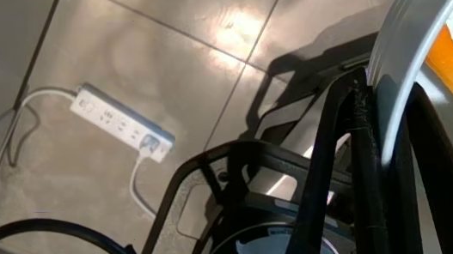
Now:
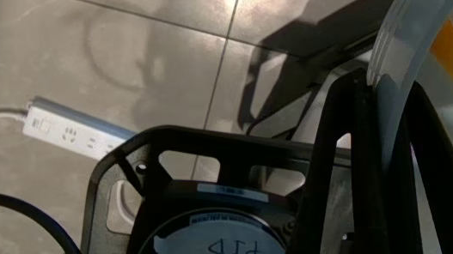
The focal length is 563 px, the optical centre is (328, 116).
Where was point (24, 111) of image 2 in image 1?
[74, 92]
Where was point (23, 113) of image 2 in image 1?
[73, 94]
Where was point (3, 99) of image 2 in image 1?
[58, 80]
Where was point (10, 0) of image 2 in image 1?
[86, 4]
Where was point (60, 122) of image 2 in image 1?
[101, 105]
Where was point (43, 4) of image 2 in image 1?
[110, 12]
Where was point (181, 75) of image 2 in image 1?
[204, 86]
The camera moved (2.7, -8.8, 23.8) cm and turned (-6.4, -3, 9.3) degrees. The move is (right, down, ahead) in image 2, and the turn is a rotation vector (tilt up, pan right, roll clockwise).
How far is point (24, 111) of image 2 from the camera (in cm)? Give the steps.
Same point in image 1: (74, 92)
Lens distortion: small
Corrected for the turn = (74, 92) rotated by (6.4, 3, -9.3) degrees = (101, 69)
Parallax in x = 101 - 24 = 77 px
Pixels from centre = 101 - 328 = -227 px
Depth = (focal length * move right - pixels from centre * move ahead) / parallax = (563 * 2.7 - (-227) * 23.8) / 77 = (1520.1 - (-5402.6)) / 77 = 6922.7 / 77 = 89.9 cm
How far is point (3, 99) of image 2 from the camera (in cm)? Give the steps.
Same point in image 1: (58, 80)
Lens distortion: small
Corrected for the turn = (58, 80) rotated by (6.4, 3, -9.3) degrees = (84, 59)
Parallax in x = 84 - 3 = 81 px
Pixels from centre = 84 - 328 = -244 px
Depth = (focal length * move right - pixels from centre * move ahead) / parallax = (563 * 2.7 - (-244) * 23.8) / 81 = (1520.1 - (-5807.2)) / 81 = 7327.3 / 81 = 90.5 cm
